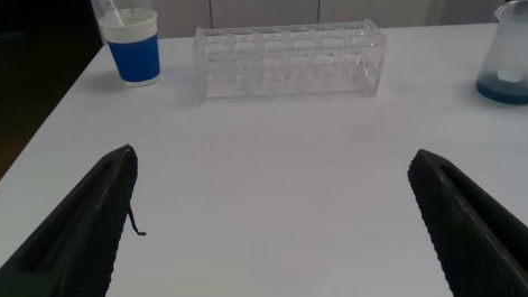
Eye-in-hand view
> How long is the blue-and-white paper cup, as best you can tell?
~107 mm
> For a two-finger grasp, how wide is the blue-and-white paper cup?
~65 mm
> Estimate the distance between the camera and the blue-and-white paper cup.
~480 mm
